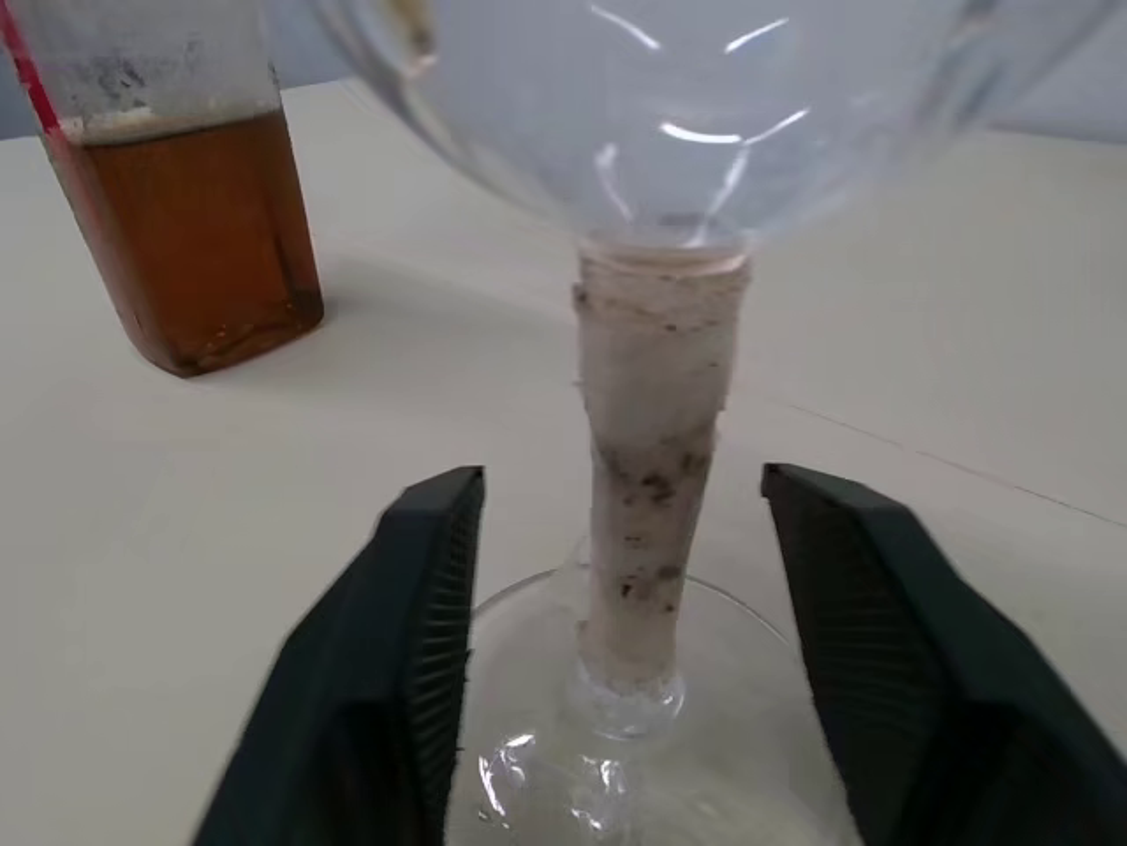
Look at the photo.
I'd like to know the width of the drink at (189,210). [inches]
2.4 in
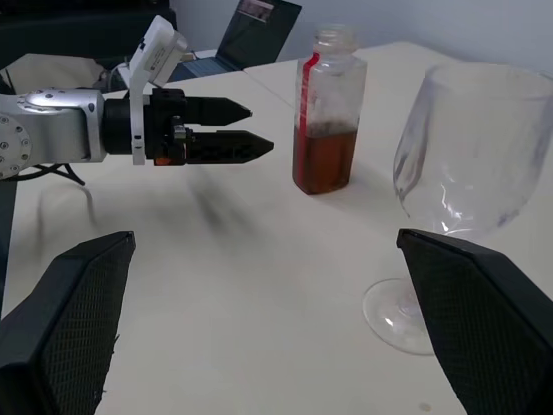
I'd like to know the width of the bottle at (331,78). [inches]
2.3 in
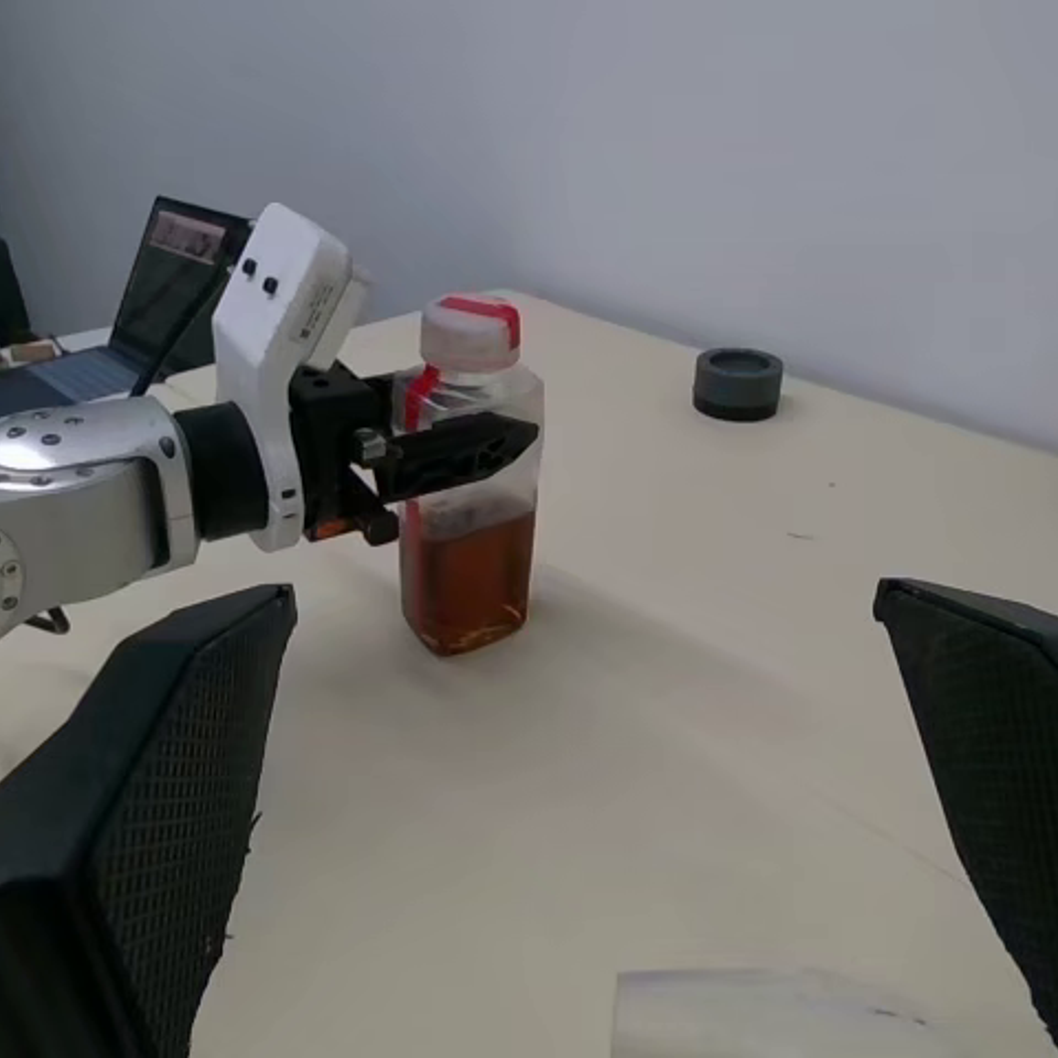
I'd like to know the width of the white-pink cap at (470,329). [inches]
1.4 in
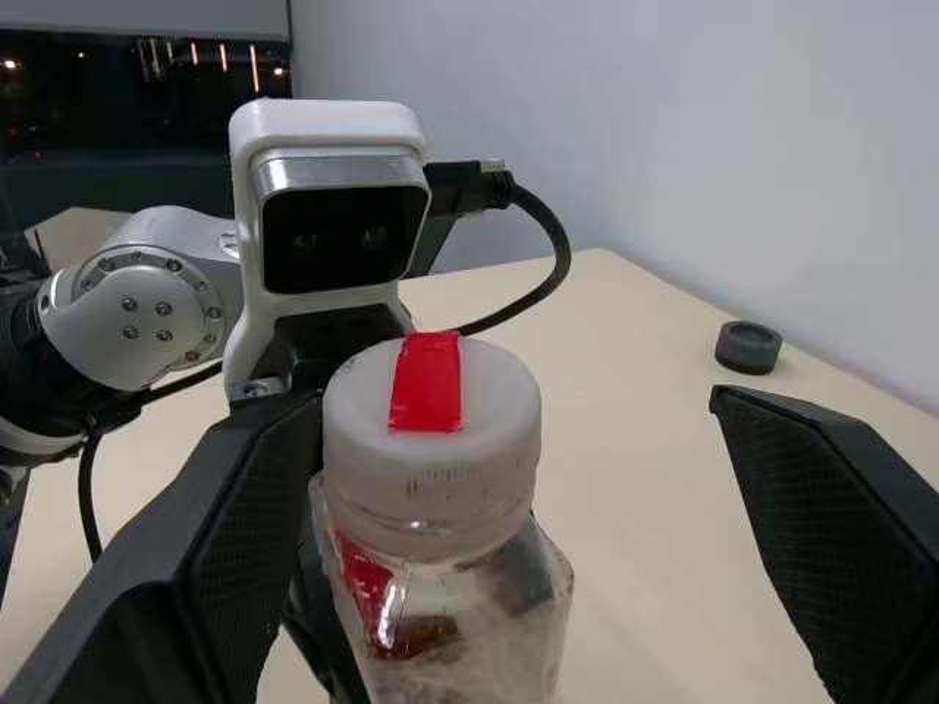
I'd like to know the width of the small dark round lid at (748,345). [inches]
2.4 in
